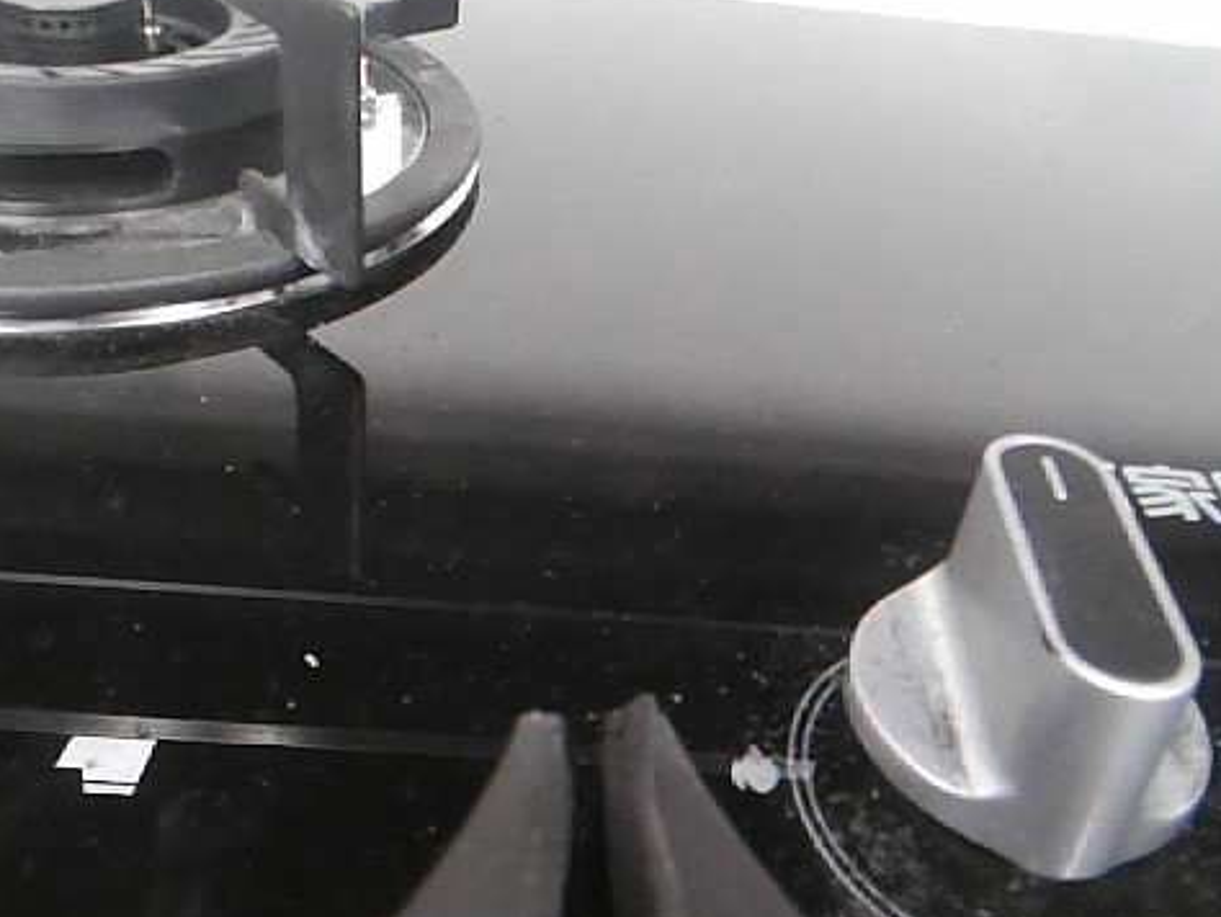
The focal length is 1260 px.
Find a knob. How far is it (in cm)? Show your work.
Location: (1018, 683)
Edge pixels: (948, 825), (1148, 550)
Size in pixels = √((1148 - 948)² + (825 - 550)²) = 340 px
Real size ≈ 3.8 cm
Depth = focal length · real size / size in pixels = 1260 · 3.8 / 340 = 14.1 cm
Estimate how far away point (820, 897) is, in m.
0.144
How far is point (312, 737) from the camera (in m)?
0.158
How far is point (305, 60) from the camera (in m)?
0.211
